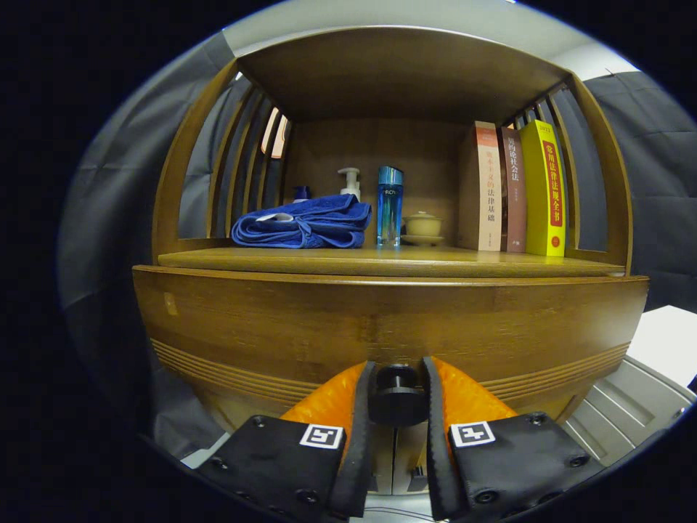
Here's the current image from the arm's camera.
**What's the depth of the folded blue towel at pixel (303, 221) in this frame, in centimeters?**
Roughly 28.0 centimeters.

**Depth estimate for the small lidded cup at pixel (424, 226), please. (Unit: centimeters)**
Roughly 42.7 centimeters.

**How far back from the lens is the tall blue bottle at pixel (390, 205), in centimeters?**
Roughly 46.3 centimeters.

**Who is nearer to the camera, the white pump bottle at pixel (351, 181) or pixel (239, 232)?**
Pixel (239, 232).

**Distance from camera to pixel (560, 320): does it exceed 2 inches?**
Yep.

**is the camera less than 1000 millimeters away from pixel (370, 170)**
Yep.

